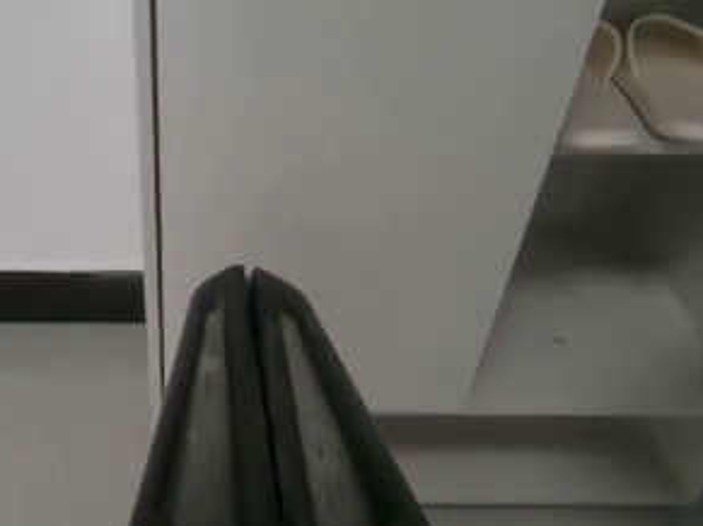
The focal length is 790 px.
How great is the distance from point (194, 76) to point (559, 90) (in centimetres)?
19.1

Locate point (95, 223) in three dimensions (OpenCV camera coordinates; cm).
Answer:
(-24.6, -4.0, 74.6)

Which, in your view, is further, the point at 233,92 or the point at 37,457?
the point at 37,457

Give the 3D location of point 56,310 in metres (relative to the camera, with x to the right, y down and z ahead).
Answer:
(-0.305, 0.047, 0.790)

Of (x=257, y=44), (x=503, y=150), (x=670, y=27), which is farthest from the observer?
(x=670, y=27)

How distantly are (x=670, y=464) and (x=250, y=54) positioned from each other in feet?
1.793

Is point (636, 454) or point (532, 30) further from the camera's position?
point (636, 454)

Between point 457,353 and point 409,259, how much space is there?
0.314ft

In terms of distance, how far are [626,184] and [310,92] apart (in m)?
0.457

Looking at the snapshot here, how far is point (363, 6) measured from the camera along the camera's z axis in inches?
16.06

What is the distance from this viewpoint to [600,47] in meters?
0.614

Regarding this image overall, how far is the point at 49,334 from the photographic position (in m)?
0.786

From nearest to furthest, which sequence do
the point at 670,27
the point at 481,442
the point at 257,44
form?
1. the point at 257,44
2. the point at 670,27
3. the point at 481,442

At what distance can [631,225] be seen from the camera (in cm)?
81.0

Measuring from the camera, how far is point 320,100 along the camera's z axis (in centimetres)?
43.4

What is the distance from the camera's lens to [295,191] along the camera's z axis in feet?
1.527

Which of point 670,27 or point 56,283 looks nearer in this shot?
point 670,27

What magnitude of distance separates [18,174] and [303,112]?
38.4 centimetres

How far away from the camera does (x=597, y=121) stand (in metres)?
0.549

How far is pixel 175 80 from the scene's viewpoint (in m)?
0.409

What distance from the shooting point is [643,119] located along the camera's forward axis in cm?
58.2

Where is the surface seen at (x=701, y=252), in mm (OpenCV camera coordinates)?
(275, -6, 719)

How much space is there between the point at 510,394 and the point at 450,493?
118 mm
